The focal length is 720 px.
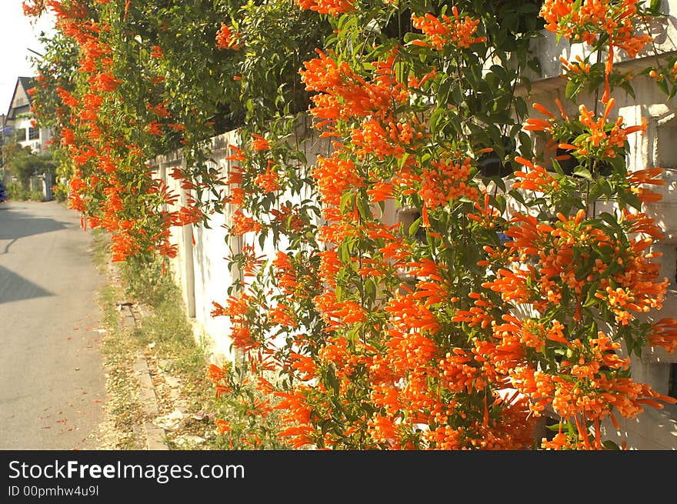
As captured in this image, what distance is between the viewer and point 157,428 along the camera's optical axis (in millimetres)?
5930

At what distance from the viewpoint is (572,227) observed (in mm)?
1691

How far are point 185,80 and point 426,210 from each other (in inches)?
158

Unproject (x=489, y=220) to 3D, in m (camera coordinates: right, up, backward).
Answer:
(0.43, 0.09, -2.07)

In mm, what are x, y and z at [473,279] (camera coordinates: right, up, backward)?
(399, -82, -2133)

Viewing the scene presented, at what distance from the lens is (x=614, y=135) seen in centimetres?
163

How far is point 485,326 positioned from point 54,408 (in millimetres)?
5571

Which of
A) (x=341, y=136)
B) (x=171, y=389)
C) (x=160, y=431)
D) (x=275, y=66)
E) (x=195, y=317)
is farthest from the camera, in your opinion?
(x=195, y=317)

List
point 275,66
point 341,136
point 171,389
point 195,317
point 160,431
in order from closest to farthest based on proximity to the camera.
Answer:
point 341,136 → point 275,66 → point 160,431 → point 171,389 → point 195,317

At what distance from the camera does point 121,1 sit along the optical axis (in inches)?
247

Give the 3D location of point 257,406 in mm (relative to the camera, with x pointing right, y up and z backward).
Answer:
(-506, -964, -4504)

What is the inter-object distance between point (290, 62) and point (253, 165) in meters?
0.70

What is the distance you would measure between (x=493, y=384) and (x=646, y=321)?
1.56ft

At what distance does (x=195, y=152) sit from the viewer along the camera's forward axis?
6.03 metres

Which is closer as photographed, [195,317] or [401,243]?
[401,243]

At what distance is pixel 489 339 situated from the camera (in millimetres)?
2061

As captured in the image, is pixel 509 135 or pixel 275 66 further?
pixel 275 66

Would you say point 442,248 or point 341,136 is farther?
point 341,136

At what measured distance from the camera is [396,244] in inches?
89.7

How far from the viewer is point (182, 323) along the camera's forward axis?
9141 mm

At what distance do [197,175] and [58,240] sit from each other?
1509cm

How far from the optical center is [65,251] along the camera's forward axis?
17453mm

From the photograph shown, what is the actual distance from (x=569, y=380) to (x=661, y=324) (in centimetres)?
31
